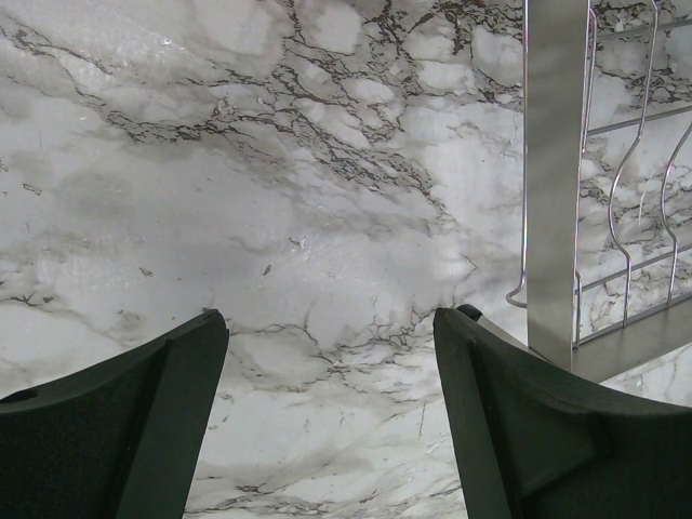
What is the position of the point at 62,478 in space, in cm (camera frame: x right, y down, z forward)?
(-4.4, 3.3, 6.4)

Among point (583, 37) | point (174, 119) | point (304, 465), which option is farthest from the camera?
point (304, 465)

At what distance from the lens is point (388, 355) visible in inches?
10.19

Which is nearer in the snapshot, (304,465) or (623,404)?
(623,404)

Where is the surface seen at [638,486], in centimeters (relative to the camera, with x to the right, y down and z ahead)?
(3.6, 2.7, 5.2)

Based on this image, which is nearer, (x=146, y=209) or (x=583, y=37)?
(x=583, y=37)

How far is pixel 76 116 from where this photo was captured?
0.539 feet

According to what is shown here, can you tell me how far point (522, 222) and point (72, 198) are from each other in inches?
9.43

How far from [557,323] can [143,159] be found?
19.9 cm

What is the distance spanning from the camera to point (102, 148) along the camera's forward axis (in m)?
0.171

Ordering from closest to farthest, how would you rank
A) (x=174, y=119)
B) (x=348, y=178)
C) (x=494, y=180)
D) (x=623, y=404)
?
(x=623, y=404) < (x=174, y=119) < (x=348, y=178) < (x=494, y=180)

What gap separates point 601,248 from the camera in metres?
0.295

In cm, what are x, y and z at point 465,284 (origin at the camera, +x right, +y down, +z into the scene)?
(7.1, 1.2, 26.2)

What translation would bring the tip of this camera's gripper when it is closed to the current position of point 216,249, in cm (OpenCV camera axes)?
(-5.6, -2.6, 5.2)

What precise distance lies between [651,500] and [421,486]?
0.294m

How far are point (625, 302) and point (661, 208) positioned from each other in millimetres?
74

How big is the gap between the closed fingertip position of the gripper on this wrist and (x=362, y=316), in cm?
9.5

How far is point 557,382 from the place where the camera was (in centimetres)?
8.2

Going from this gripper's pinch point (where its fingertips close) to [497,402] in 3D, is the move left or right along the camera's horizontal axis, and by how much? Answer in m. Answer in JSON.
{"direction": "right", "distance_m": 0.039}

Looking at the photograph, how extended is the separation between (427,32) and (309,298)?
14.4cm

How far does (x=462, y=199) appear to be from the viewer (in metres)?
0.240

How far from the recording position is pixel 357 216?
221mm

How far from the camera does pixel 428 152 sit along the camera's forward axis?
224 mm

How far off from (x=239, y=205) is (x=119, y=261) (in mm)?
58

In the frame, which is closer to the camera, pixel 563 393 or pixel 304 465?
pixel 563 393

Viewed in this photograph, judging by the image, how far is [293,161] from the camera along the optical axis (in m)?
0.200

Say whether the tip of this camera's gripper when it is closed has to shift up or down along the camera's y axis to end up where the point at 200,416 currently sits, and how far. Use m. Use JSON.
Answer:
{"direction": "down", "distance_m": 0.026}
